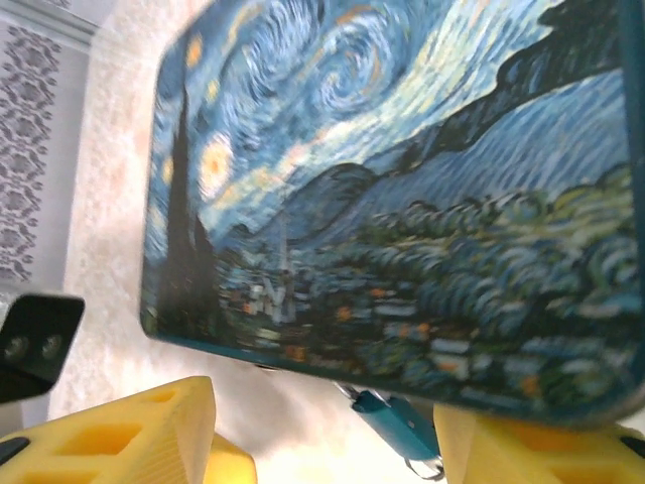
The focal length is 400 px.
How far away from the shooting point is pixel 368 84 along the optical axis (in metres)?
0.09

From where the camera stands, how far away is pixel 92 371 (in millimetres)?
451

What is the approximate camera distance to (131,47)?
0.48m

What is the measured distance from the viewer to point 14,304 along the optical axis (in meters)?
0.14

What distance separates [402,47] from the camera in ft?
0.26

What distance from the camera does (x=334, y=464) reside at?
0.18 metres

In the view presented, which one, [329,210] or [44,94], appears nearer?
[329,210]

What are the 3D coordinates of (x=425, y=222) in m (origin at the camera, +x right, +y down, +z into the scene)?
(0.019, -0.004, 0.073)

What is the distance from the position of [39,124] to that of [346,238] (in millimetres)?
752

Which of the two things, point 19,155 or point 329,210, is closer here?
point 329,210

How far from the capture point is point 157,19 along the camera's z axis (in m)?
0.42

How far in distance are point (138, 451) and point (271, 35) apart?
10.8cm

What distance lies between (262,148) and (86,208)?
541mm

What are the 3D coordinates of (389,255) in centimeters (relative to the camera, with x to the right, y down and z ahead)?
(1.3, 0.2, 7.8)

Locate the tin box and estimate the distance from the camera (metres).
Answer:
[403, 201], 0.077 metres

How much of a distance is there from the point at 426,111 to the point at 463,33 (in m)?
0.01

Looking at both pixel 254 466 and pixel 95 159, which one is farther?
pixel 95 159

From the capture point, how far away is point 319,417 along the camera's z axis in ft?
0.62
